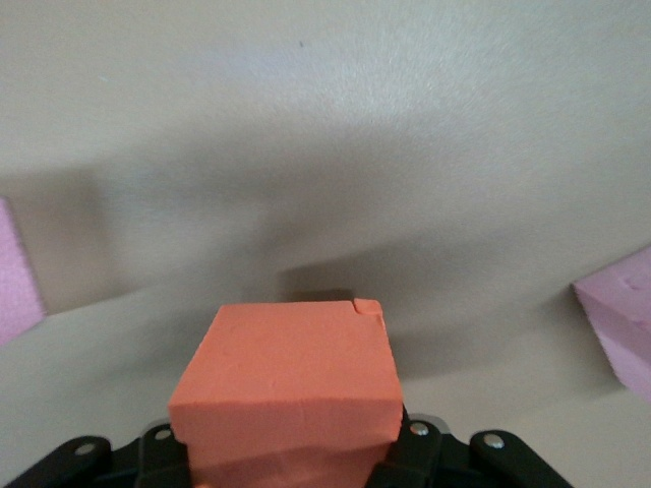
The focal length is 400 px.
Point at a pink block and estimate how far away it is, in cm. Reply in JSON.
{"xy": [615, 294], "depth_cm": 15.5}
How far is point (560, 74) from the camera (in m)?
0.152
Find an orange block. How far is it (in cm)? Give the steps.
Position in the image: (286, 401)
Endpoints: (173, 393), (401, 393)
Apparent span = 401 - 173 = 228 px
Physical span ≈ 6.0 cm
Depth = focal length · physical span / apparent span = 400 · 6.0 / 228 = 10.5 cm
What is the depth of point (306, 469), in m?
0.107
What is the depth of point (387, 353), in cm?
12.0
